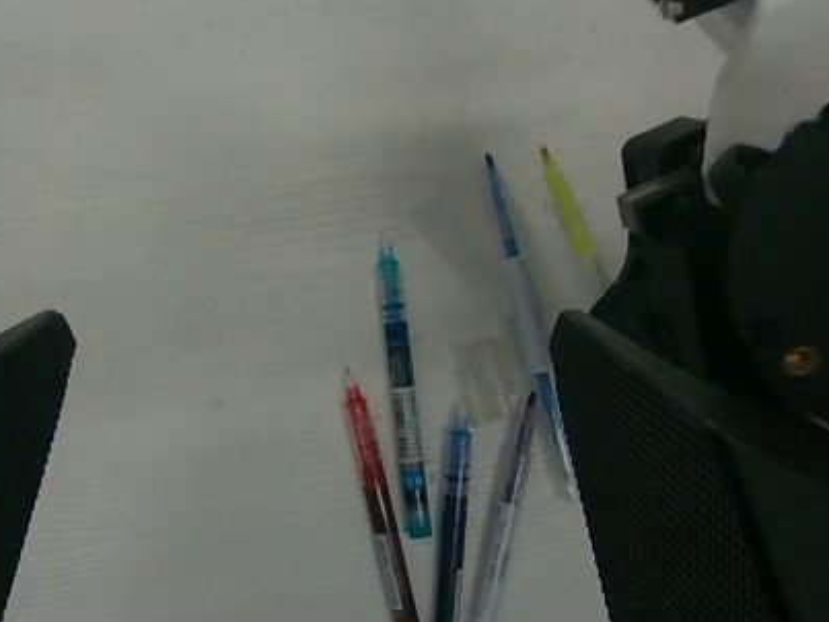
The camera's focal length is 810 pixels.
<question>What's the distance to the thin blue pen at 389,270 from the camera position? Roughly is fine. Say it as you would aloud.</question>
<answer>thirty-three centimetres</answer>
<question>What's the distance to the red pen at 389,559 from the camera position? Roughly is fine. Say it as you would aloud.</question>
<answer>thirty-one centimetres</answer>
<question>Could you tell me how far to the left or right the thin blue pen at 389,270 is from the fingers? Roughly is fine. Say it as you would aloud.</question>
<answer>right: three centimetres</answer>
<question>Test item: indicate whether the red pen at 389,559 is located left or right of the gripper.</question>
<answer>right</answer>
